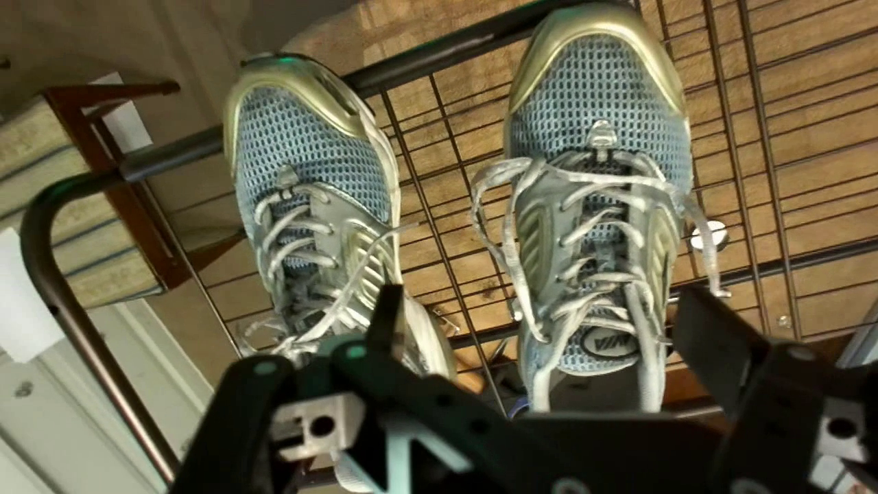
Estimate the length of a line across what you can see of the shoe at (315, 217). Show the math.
True size ≈ 15.0 cm
Opposite edges: (303, 57), (325, 339)
Apparent size = √((325 - 303)² + (339 - 57)²) = 283 px
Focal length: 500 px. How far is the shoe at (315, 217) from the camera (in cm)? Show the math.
Distance from the camera = focal length · true size / apparent size = 500 · 15.0 / 283 = 26.5 cm
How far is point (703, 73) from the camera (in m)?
0.555
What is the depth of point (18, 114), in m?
1.105
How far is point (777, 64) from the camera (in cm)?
54.1
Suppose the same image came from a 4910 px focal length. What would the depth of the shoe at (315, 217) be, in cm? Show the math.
Distance from the camera = focal length · true size / apparent size = 4910 · 15.0 / 283 = 260.2 cm
